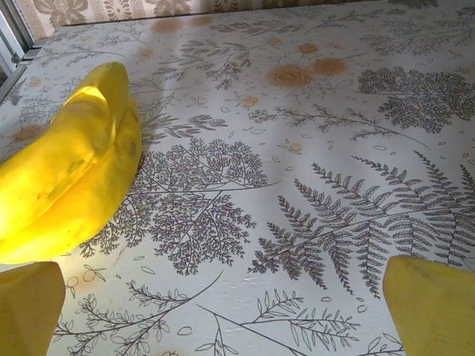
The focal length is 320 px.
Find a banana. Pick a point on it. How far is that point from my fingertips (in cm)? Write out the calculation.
Where the fingertips would meet: pixel (223, 275), depth ≈ 9.4 cm
Banana: pixel (16, 194), depth ≈ 15.0 cm
Ahead = object depth - fingertip depth = 15.0 - 9.4 = 5.6 cm
Right of the fingertips ≈ -9.6 cm
Down from the fingertips ≈ -1.7 cm
Distance = sqrt(ahead^2 + right^2 + down^2) = sqrt(5.6^2 + (-9.6)^2 + (-1.7)^2) = 11.2 cm
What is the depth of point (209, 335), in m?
0.154
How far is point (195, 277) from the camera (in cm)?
17.4
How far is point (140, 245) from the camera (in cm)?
19.0
